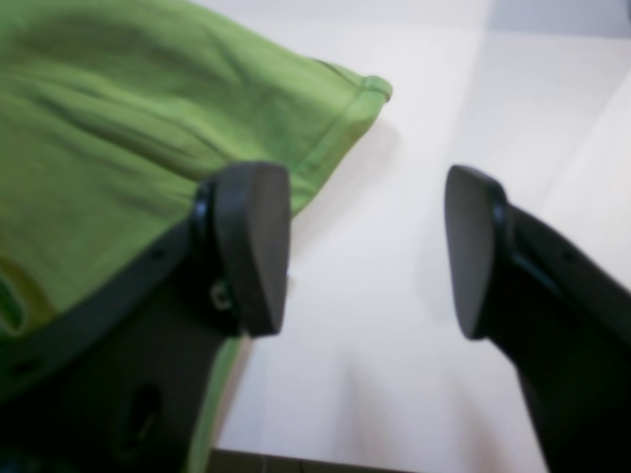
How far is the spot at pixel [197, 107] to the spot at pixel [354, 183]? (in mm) 83 mm
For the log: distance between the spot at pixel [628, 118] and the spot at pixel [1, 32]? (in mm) 383 mm
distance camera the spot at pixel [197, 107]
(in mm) 182 mm
